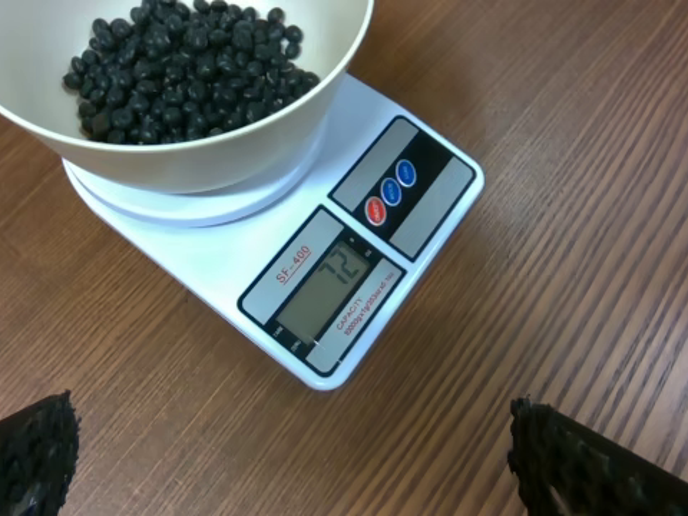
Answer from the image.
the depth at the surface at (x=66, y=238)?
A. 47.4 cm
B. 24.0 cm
B
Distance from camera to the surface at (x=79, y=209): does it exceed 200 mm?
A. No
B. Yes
B
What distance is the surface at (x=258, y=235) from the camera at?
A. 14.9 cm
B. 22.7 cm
B
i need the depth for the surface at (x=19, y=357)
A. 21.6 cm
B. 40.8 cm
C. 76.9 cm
A
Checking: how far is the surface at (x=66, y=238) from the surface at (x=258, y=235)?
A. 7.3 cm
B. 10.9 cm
B
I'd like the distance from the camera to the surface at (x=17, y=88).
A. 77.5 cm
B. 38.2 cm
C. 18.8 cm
C
